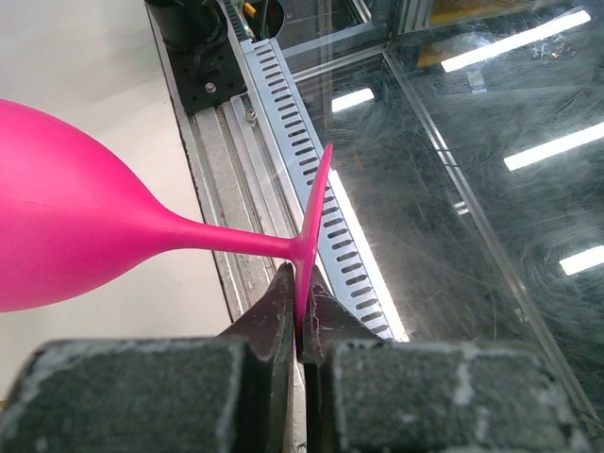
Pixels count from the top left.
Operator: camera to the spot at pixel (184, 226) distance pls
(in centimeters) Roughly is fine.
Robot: Roughly 13cm
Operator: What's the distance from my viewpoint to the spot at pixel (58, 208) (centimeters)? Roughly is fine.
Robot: Roughly 11cm
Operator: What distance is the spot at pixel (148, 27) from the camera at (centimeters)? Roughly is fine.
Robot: Roughly 44cm
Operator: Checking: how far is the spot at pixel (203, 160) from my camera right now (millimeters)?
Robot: Roughly 369mm
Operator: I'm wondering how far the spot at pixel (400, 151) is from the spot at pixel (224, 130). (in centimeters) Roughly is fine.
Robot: Roughly 18cm
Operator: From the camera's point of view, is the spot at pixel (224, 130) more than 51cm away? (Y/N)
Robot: N
